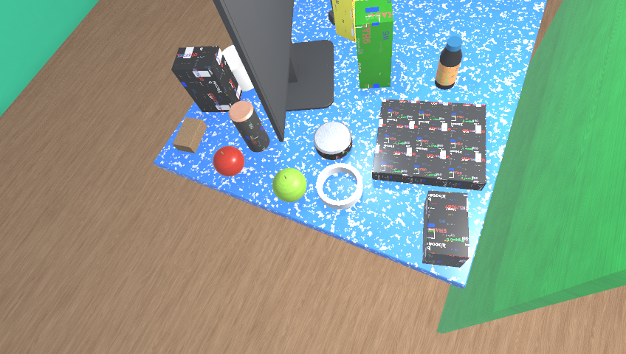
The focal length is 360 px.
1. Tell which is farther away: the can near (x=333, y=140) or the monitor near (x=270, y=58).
The can.
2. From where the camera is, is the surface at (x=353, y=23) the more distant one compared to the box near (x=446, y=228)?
Yes.
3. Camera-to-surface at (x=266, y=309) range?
58.5 in.
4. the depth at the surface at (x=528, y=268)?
22.5 in.
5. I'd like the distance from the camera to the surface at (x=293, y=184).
28.2 in.
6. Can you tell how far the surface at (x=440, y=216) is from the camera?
24.6 in.
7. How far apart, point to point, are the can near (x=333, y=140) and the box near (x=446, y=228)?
11.8 in.
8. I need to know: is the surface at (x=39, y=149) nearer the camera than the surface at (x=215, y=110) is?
No.
